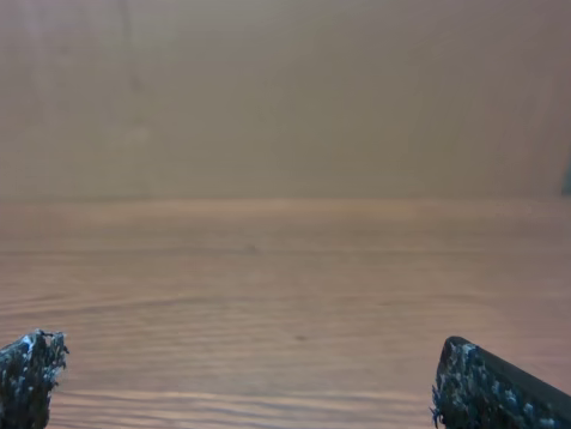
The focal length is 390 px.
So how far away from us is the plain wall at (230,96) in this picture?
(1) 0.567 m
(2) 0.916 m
1
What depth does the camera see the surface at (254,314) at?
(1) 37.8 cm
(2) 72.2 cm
1
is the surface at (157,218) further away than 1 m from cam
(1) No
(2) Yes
1
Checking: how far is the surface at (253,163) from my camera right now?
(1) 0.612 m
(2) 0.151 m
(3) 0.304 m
1
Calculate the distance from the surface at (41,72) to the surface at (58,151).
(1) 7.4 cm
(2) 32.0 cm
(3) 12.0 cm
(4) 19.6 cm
3
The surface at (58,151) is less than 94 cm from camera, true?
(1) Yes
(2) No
1
